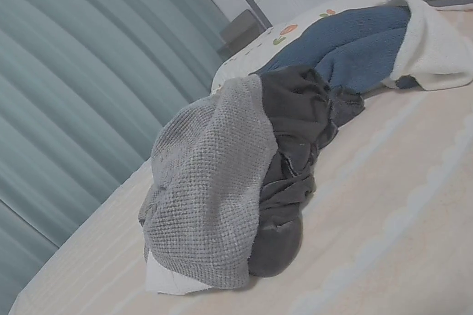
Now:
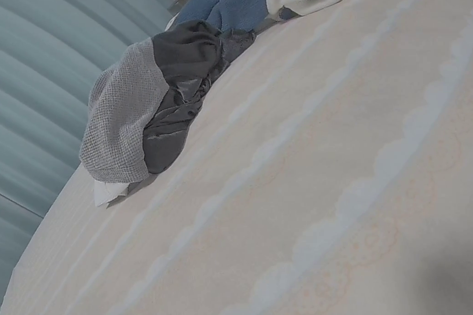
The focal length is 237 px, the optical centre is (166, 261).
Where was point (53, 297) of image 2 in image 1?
out of view
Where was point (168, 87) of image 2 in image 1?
[277, 149]
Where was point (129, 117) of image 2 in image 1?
[232, 188]
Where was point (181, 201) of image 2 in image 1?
out of view
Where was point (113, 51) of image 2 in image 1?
[158, 88]
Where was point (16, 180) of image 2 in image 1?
[37, 203]
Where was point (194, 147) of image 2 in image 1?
[327, 257]
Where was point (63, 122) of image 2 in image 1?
[95, 151]
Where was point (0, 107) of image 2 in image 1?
[33, 125]
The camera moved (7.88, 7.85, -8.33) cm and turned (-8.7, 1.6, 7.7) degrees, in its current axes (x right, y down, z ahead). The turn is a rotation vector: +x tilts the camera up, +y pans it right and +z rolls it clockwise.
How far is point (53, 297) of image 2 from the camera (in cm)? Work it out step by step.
Match in image 1: out of view, so can't triangulate
Estimated depth ≈ 38.0 cm
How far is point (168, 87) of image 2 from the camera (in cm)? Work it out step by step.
Match in image 1: (277, 149)
Lens distortion: too large to triangulate
Estimated depth ≈ 26.5 cm
